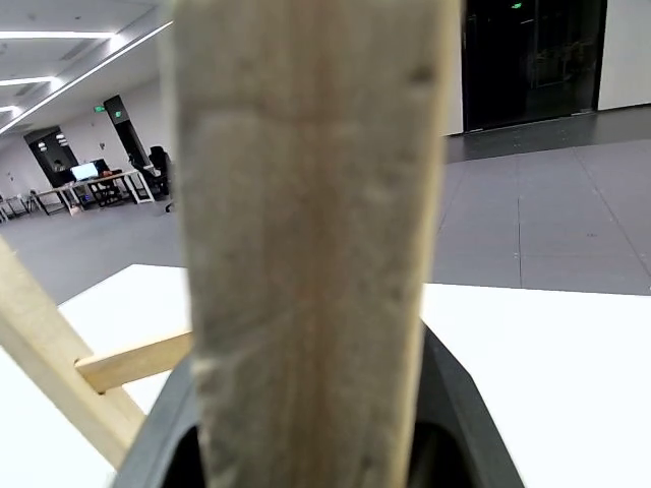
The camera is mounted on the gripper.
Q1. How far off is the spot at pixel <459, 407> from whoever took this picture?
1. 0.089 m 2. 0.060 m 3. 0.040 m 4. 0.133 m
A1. 2.

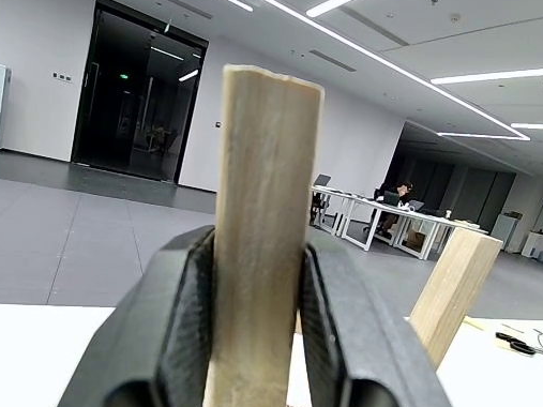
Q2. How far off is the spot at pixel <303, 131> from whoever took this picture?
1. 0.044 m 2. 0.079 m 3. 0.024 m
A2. 2.

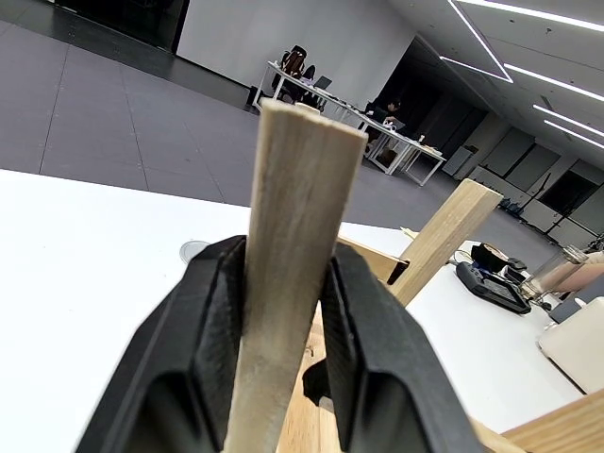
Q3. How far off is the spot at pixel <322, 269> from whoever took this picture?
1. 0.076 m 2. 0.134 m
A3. 1.

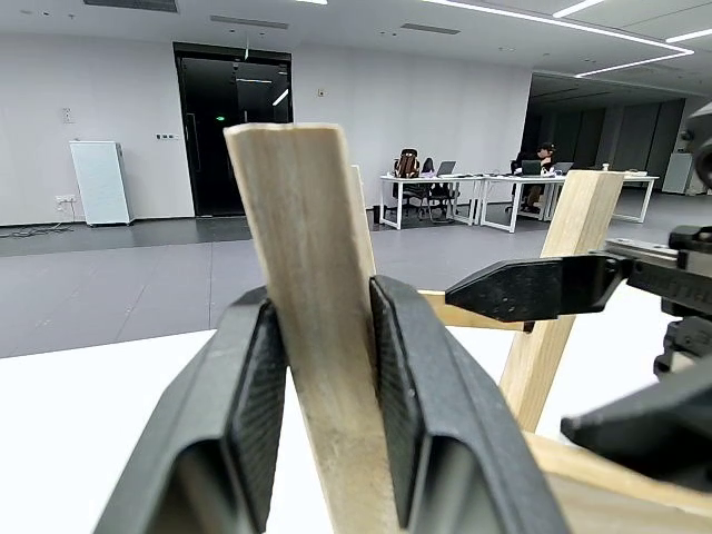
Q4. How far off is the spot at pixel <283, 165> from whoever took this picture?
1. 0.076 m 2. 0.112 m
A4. 1.

